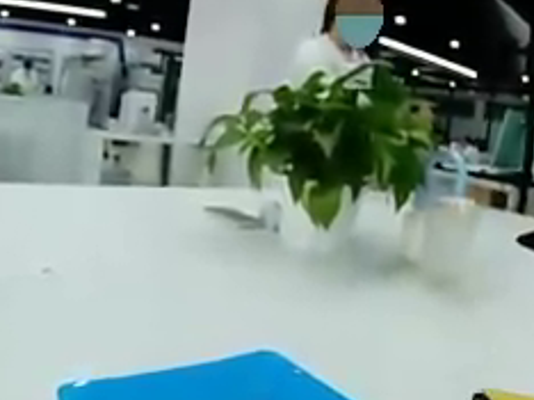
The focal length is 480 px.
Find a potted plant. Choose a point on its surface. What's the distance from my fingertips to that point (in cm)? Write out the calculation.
Where the fingertips would meet: pixel (221, 386), depth ≈ 11.6 cm
Potted plant: pixel (348, 136), depth ≈ 71.8 cm
Ahead = object depth - fingertip depth = 71.8 - 11.6 = 60.2 cm
Right of the fingertips ≈ 21.1 cm
Down from the fingertips ≈ -9.7 cm
Total distance = sqrt(ahead^2 + right^2 + down^2) = sqrt(60.2^2 + 21.1^2 + (-9.7)^2) = 64.5 cm
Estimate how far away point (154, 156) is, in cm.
388.1
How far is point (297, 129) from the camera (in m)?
0.75
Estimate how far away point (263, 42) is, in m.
3.07
